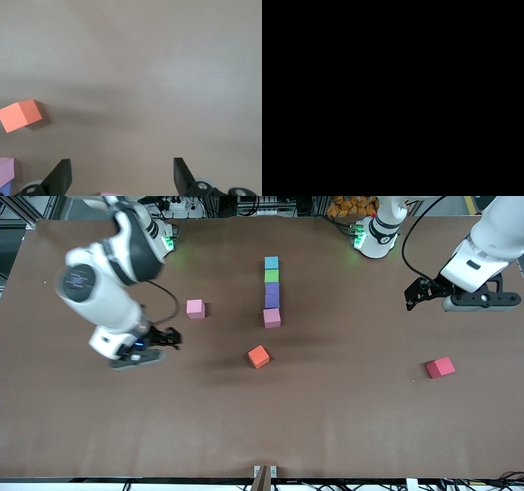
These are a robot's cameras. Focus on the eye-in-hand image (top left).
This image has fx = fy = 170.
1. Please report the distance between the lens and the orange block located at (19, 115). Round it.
17 inches
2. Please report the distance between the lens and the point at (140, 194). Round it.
19 inches
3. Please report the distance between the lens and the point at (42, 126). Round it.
19 inches
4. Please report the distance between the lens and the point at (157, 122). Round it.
18 inches
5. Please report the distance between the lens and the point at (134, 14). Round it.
17 inches
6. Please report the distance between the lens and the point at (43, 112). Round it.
19 inches
